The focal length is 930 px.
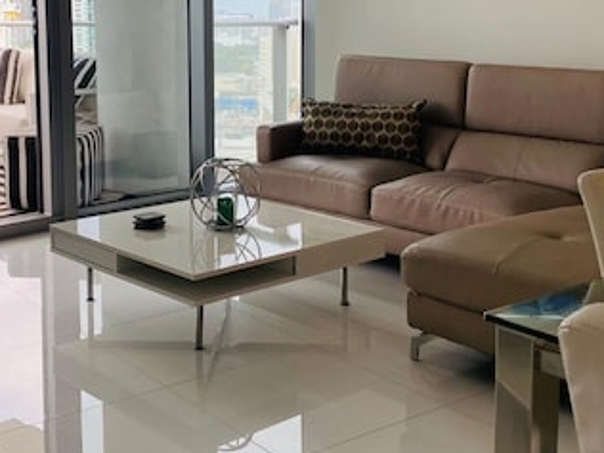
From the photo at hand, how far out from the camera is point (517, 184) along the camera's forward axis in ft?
13.0

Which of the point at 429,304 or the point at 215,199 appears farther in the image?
the point at 215,199

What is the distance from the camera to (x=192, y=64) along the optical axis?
18.6 ft

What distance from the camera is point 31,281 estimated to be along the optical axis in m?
4.07

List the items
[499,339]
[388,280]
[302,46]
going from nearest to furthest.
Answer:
[499,339] → [388,280] → [302,46]

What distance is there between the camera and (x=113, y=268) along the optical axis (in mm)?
3273

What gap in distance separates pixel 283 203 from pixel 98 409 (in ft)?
5.82

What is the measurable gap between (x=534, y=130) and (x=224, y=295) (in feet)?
6.24

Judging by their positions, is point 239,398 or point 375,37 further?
point 375,37

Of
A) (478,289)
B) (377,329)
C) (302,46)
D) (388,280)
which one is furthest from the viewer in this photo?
(302,46)

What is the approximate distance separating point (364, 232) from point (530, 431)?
1.97 metres

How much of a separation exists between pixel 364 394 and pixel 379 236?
0.74 metres

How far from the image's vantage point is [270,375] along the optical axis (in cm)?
307

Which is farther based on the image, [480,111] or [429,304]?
[480,111]

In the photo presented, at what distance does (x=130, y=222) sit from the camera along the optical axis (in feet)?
11.9

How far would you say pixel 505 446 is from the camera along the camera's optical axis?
1568mm

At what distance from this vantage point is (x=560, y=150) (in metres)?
4.09

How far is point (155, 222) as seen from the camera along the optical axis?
11.6 ft

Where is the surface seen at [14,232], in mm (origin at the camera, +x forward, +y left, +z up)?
(4867, 1518, -32)

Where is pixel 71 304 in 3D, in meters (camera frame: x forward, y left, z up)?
(3.76, 0.93, -0.32)

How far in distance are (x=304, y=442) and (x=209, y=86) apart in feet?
11.3

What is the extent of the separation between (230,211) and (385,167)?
105cm

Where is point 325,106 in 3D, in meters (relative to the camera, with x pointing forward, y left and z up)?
(4.70, -0.12, 0.61)
